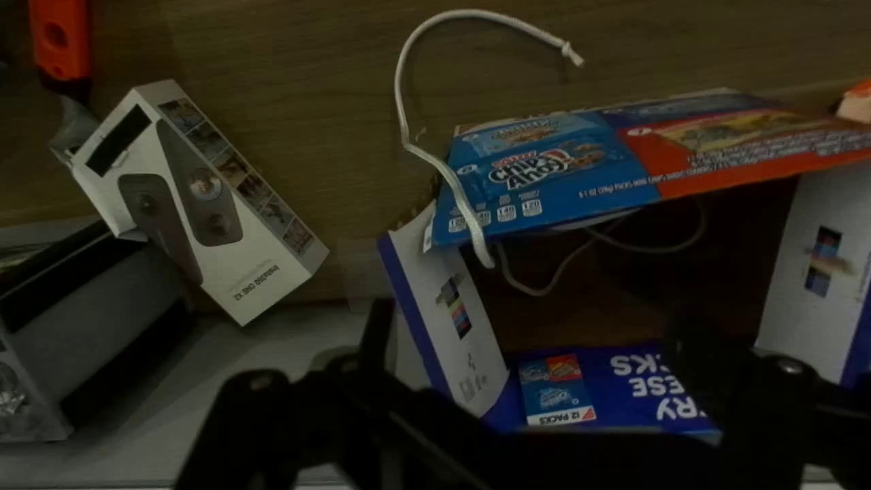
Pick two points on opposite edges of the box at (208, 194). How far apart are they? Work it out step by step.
Physical span ≈ 12.2 cm
Edge pixels: (156, 243), (246, 160)
Span in the image = √((246 - 156)² + (243 - 160)²) = 122 px
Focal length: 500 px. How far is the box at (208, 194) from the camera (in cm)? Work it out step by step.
Depth = focal length · physical span / span in the image = 500 · 12.2 / 122 = 50.0 cm
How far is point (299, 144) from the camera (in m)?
0.51
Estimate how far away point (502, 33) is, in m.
0.44
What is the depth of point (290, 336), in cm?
57.0
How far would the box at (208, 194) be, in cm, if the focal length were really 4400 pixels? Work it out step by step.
Depth = focal length · physical span / span in the image = 4400 · 12.2 / 122 = 440.0 cm
